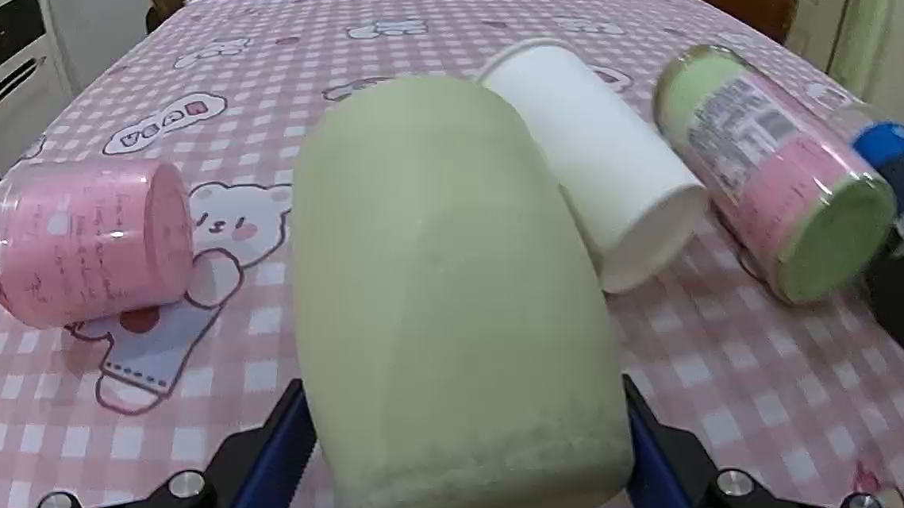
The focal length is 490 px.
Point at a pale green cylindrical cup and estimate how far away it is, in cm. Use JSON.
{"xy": [459, 367], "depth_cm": 7.9}
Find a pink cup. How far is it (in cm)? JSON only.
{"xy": [94, 238], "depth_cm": 13.1}
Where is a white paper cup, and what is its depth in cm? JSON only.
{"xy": [636, 202], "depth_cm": 14.3}
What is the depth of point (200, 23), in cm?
49.5
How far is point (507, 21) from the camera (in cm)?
44.4
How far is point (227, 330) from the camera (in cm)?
16.2
